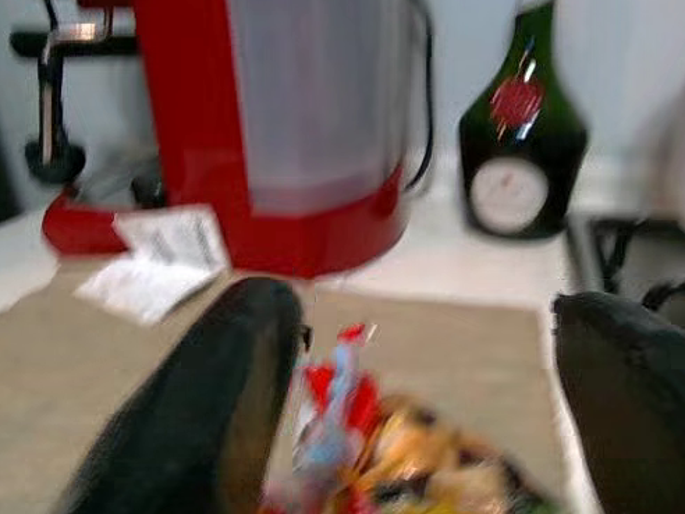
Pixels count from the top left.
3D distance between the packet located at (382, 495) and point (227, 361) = 4.4 inches
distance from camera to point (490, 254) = 16.5 inches
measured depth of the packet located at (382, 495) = 6.5 inches
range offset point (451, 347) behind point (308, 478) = 5.2 inches
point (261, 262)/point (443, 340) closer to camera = point (443, 340)
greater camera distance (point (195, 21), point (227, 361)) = point (195, 21)
